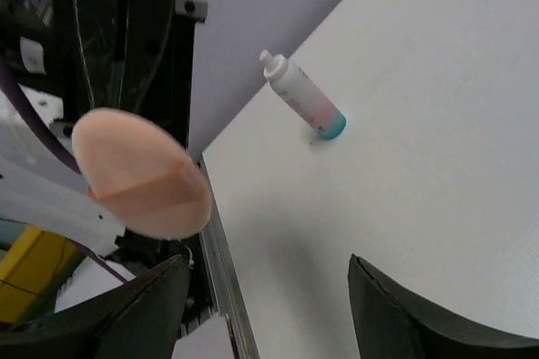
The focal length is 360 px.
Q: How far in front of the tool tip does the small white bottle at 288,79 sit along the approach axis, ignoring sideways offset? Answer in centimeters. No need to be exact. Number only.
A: 35
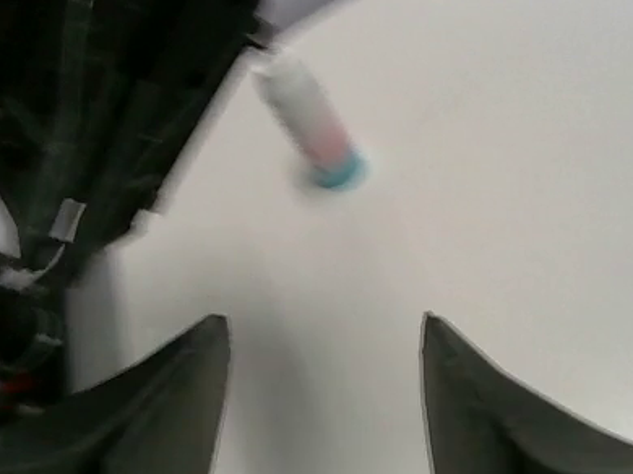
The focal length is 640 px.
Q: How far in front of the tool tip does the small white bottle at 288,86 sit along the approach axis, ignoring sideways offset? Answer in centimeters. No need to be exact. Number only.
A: 34
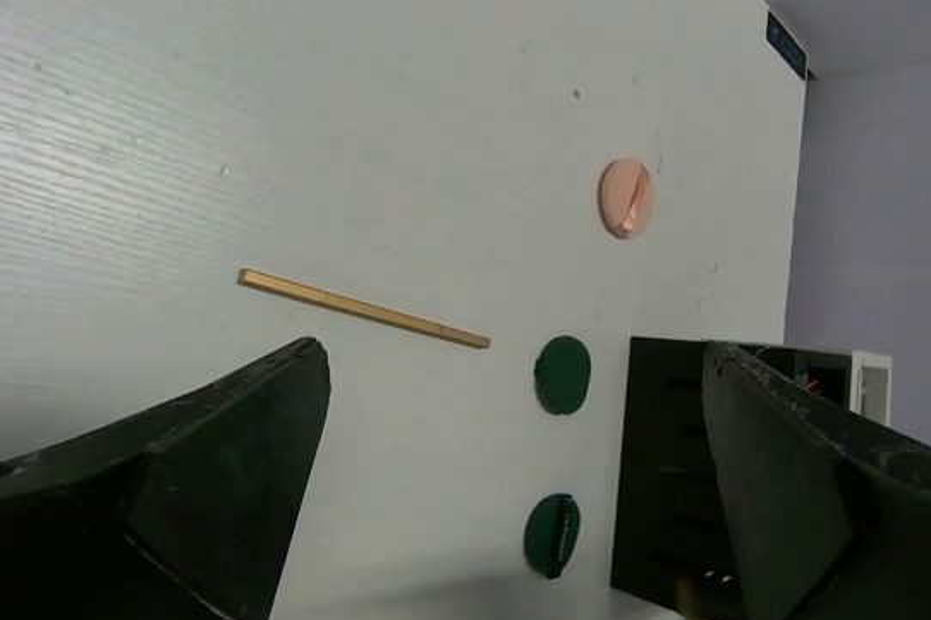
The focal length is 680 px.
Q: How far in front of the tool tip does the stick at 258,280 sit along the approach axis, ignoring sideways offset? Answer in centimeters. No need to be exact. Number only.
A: 11
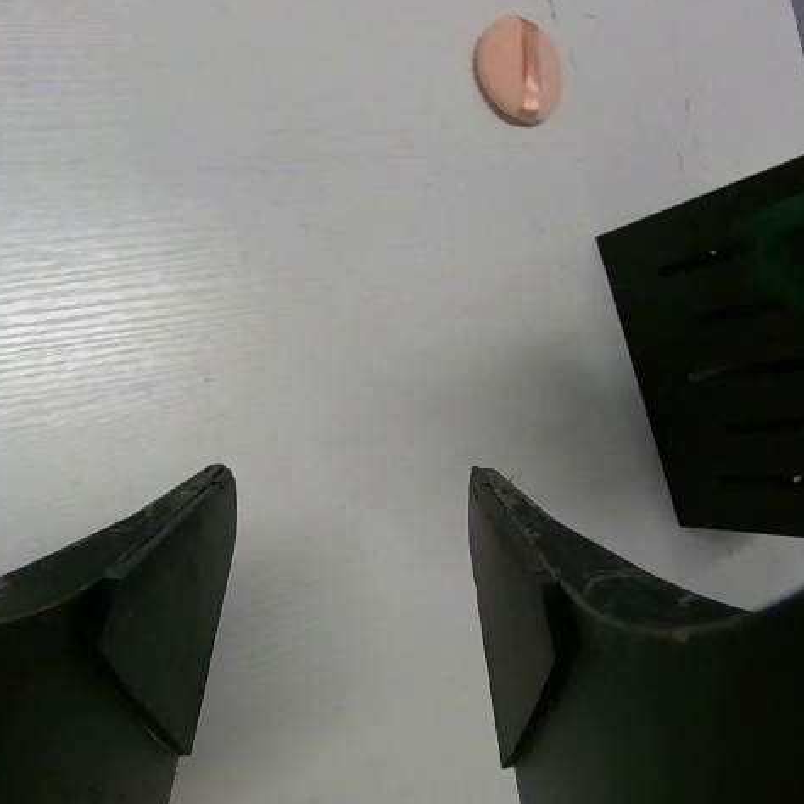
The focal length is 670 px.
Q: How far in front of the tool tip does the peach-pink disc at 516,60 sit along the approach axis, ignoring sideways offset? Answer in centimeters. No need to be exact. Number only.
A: 30
